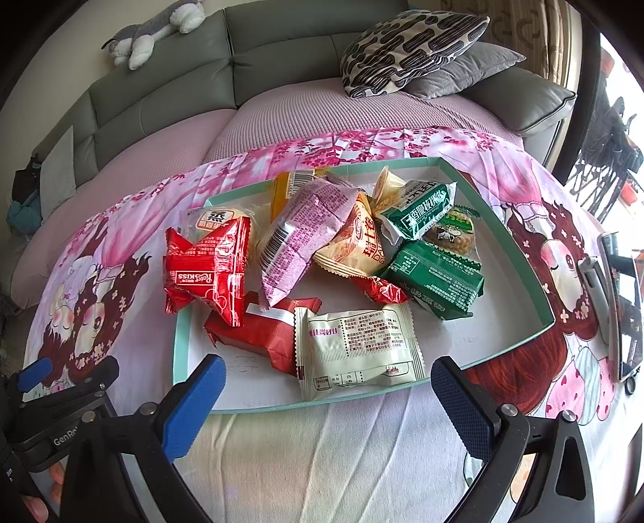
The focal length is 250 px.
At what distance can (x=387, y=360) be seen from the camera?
0.149 metres

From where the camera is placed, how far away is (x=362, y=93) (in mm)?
433

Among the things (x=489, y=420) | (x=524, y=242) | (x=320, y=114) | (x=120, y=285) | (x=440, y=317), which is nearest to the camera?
(x=489, y=420)

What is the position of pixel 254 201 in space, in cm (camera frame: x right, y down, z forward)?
(-8.4, -9.7, 26.9)

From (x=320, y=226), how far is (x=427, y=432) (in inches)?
6.14

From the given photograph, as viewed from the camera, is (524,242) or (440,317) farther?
(524,242)

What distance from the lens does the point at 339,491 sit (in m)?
0.119

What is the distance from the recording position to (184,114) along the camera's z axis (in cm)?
67.7

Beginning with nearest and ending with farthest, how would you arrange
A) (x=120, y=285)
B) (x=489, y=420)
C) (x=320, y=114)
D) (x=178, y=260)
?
(x=489, y=420), (x=178, y=260), (x=120, y=285), (x=320, y=114)

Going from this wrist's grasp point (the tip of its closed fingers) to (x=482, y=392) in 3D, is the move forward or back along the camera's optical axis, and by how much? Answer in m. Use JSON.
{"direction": "back", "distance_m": 0.057}

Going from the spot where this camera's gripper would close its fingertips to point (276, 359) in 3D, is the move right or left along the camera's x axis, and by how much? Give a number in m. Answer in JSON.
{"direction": "left", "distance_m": 0.035}

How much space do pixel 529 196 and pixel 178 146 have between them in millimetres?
771

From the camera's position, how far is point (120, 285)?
243mm

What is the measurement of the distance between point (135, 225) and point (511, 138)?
2.690 feet

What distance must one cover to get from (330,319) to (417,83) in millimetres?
594

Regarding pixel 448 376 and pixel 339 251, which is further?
pixel 339 251

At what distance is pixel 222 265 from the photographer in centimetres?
15.2

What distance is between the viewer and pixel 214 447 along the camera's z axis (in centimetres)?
14.0

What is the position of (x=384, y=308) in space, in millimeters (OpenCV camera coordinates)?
(41, 17, 169)

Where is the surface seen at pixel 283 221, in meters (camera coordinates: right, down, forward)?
(-0.029, -0.042, 0.159)

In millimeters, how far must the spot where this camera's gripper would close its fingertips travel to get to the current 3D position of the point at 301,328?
44

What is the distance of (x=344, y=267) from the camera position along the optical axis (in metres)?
0.179

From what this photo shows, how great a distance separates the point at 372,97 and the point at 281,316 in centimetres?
53.8

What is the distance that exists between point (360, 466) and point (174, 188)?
0.450 metres

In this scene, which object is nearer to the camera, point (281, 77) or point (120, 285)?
point (120, 285)

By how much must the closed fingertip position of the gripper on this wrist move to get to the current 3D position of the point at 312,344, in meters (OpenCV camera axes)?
(-0.011, 0.003, 0.030)

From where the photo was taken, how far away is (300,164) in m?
0.311
